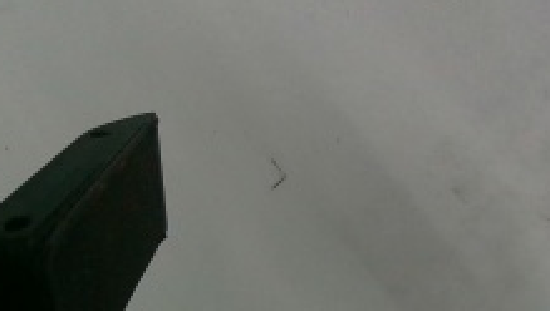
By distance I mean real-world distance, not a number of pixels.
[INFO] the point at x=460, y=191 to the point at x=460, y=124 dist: 2 cm
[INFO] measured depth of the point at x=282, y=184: 17 cm
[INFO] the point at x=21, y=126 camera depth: 18 cm
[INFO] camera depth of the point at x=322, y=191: 17 cm
